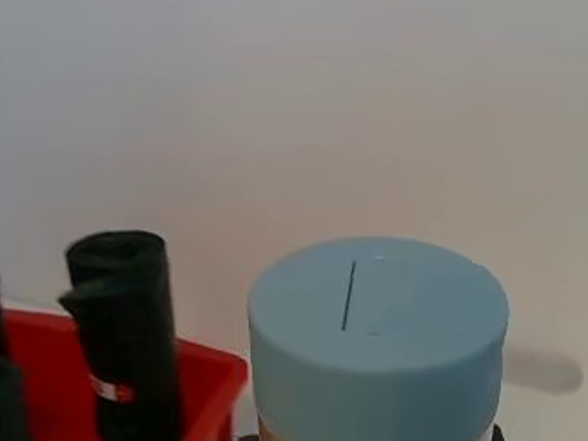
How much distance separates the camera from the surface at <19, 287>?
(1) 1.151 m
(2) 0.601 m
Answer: 2
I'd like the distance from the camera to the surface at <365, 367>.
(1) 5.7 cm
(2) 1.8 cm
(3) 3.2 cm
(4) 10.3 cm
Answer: 4
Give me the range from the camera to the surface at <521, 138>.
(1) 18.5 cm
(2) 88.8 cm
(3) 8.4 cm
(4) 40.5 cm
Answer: 4
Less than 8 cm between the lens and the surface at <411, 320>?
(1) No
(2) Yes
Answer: 1
